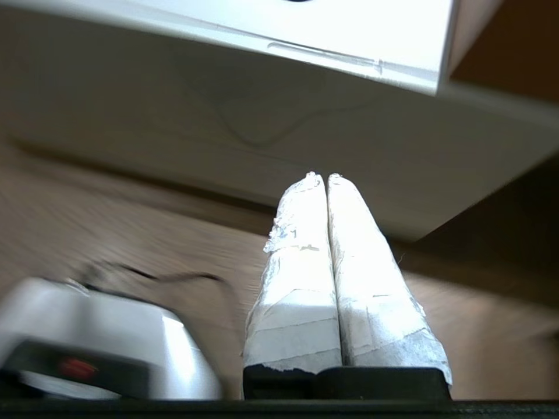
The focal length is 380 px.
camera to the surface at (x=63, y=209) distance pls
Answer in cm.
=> about 98.2 centimeters
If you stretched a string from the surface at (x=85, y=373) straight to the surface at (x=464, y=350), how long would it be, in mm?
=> about 787 millimeters
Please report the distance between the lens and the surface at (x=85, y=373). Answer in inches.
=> about 24.7 inches
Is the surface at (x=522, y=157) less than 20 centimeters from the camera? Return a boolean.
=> false
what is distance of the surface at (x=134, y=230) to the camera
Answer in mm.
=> about 961 millimeters
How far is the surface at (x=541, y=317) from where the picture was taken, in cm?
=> about 87.3 centimeters
